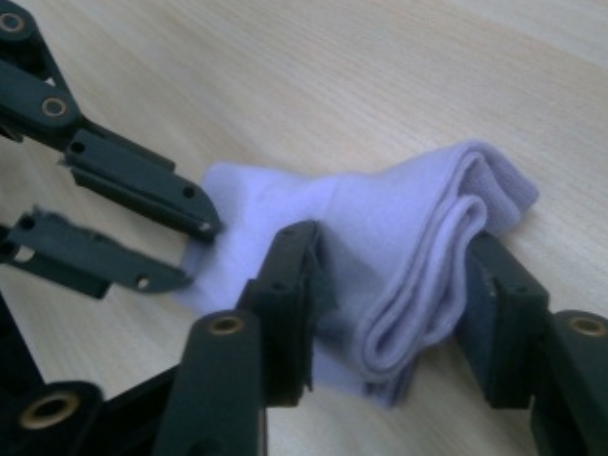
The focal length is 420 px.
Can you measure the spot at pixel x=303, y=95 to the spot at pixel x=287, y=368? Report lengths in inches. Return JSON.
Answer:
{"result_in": 4.3}
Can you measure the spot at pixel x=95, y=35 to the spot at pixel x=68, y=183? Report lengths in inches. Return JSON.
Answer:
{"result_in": 3.2}
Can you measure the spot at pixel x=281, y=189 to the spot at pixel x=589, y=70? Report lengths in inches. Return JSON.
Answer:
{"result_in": 3.7}
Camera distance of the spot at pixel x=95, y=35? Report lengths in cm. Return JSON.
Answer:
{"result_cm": 21.4}
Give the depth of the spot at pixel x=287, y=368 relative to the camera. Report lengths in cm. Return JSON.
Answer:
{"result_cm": 6.8}
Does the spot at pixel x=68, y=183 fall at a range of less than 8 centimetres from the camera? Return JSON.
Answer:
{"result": false}
